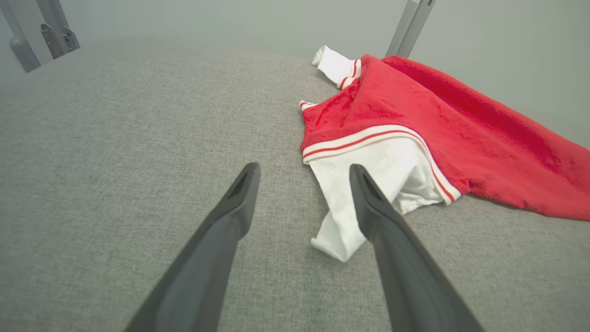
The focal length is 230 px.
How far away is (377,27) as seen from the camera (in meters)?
0.632

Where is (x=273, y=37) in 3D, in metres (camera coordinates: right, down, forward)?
(-0.068, -0.350, 0.655)

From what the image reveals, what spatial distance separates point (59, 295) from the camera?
11.0 cm

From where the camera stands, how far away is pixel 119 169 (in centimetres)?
16.3

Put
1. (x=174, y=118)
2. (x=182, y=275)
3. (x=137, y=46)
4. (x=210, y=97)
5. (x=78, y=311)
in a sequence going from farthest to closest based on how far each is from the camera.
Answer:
1. (x=137, y=46)
2. (x=210, y=97)
3. (x=174, y=118)
4. (x=78, y=311)
5. (x=182, y=275)

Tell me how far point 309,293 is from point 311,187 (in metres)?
0.075

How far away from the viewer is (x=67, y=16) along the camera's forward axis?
0.619m

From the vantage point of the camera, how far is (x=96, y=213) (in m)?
0.140

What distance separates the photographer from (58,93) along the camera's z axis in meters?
0.218

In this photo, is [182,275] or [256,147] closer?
[182,275]

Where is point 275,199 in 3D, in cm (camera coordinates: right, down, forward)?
(-1.6, 3.1, 16.8)

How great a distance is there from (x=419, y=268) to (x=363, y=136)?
0.130 m

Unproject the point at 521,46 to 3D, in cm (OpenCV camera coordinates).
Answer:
(66.8, -33.0, 63.9)

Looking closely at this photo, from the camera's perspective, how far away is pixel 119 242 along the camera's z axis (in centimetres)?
13.1

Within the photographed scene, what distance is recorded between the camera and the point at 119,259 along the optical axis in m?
0.126

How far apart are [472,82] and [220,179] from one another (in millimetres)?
875

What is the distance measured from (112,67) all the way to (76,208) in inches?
8.25

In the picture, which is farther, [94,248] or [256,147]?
[256,147]

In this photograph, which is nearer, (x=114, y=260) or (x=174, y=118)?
(x=114, y=260)

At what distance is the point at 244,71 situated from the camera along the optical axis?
307 mm

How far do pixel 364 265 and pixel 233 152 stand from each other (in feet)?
0.434

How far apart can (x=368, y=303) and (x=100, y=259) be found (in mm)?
160

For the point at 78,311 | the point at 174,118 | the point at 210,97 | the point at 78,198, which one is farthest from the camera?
the point at 210,97
